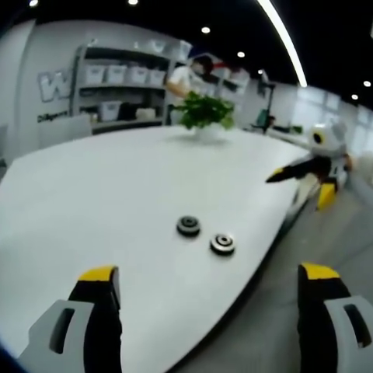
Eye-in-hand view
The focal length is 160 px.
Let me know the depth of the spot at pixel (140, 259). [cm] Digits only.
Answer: 23.2
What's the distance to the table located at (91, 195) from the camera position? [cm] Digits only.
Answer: 37.2
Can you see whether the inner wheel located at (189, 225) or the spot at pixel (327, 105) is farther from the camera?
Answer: spot at pixel (327, 105)
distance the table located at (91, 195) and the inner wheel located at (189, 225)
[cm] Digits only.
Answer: 26.8
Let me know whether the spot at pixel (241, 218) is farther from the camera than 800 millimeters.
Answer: no
